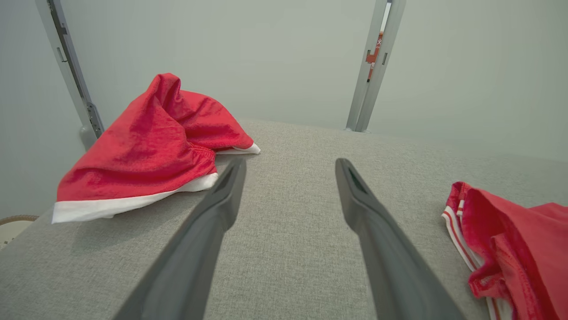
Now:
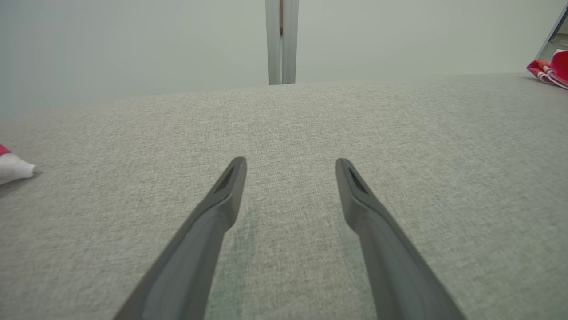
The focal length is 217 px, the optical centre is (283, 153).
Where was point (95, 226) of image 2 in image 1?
[295, 179]
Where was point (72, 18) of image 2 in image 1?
[234, 59]
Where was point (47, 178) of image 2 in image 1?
[263, 156]
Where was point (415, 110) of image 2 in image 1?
[449, 168]
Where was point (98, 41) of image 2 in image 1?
[244, 75]
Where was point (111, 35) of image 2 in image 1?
[253, 74]
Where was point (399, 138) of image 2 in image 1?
[433, 180]
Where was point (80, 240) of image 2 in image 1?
[291, 182]
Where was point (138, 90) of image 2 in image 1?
[255, 110]
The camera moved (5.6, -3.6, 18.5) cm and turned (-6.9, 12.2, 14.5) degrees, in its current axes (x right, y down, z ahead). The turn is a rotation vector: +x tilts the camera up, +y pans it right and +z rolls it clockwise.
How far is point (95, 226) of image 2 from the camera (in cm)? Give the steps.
Same point in image 1: (295, 179)
Lens distortion: too large to triangulate
Depth ~ 11.1 cm
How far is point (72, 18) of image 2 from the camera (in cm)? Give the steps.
Same point in image 1: (234, 59)
Lens distortion: too large to triangulate
Depth ~ 41.4 cm
